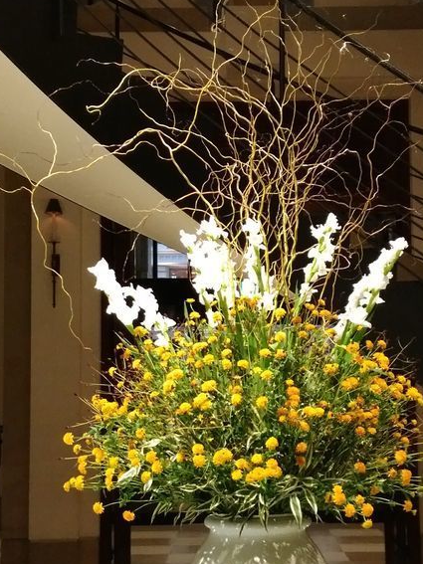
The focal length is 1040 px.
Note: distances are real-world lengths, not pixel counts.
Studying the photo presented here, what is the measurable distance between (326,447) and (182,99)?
328 centimetres

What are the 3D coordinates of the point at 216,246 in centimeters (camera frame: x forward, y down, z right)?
(264, -9, 1)

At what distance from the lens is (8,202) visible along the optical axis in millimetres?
6701

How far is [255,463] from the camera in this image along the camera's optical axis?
227 centimetres

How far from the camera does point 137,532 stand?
30.2 ft

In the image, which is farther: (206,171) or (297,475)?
(206,171)

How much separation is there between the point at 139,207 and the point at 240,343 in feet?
9.26

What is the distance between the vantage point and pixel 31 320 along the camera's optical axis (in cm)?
674

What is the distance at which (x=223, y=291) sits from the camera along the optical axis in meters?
2.53

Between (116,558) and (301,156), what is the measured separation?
456 cm

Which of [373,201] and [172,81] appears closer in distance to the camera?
[172,81]

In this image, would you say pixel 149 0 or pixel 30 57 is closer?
pixel 30 57

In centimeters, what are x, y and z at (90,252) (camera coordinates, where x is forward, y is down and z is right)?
(682, -19, -79)

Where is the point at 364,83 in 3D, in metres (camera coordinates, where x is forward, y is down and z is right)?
(6.49, -1.24, 0.96)

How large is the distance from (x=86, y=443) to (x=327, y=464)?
3253mm

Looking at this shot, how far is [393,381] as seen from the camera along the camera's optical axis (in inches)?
108

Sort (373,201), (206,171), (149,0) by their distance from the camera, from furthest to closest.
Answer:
1. (149,0)
2. (373,201)
3. (206,171)

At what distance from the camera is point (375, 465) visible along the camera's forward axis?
8.26ft

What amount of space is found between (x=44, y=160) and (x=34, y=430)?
2.10 metres

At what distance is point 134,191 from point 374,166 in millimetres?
2551

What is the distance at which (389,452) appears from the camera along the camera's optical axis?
2.56 metres

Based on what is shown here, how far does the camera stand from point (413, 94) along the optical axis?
6.62m

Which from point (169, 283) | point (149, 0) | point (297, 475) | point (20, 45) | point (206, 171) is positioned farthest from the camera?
point (169, 283)
